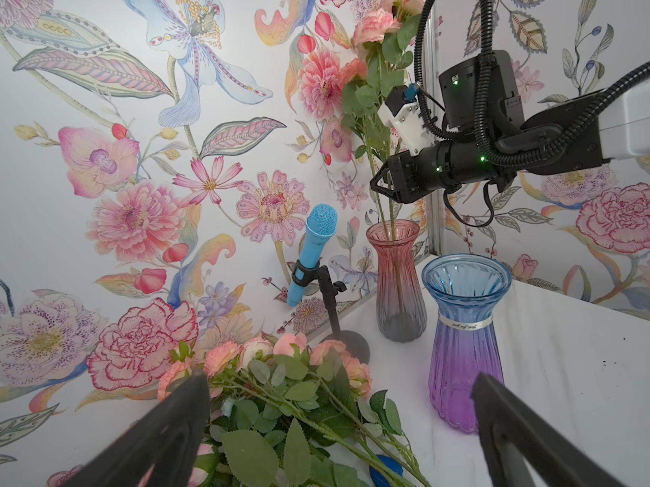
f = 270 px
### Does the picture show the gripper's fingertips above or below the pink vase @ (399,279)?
In the picture, the gripper's fingertips are below the pink vase @ (399,279).

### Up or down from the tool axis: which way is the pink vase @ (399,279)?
To aim directly at the pink vase @ (399,279), the end effector must shift, in its own frame, down.

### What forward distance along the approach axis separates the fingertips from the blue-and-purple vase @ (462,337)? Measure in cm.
18.6 centimetres along the approach axis.

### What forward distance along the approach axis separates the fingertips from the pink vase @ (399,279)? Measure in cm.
36.0 centimetres along the approach axis.

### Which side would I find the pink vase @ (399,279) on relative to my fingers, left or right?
I'm going with right.

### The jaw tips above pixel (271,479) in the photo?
Yes.

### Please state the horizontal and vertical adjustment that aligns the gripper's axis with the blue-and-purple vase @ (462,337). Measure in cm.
You'd move 14.8 centimetres to the right and 16.8 centimetres down.

